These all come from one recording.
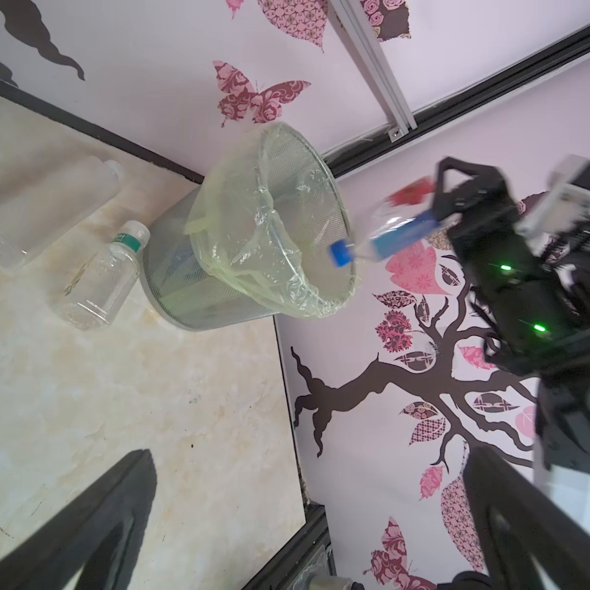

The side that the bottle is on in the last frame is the left.
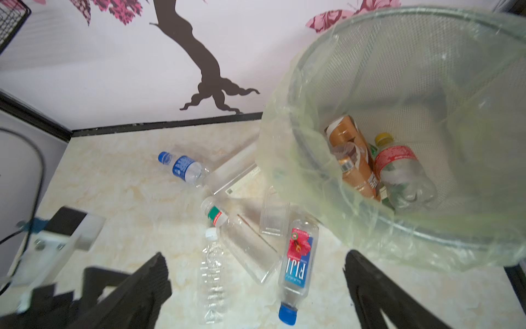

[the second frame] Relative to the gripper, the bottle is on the right.
